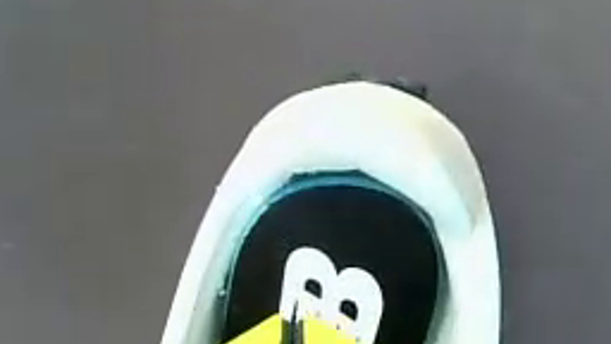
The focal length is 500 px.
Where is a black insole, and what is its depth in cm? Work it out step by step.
Location: (373, 232)
Edges: (239, 250), (439, 280)
Size in pixels = sqrt((439 - 239)^2 + (280 - 250)^2) = 202 px
True size ≈ 5.0 cm
Depth = focal length * true size / size in pixels = 500 * 5.0 / 202 = 12.4 cm
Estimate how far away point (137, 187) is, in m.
0.22
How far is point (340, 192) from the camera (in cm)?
11.5
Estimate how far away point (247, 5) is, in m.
0.23
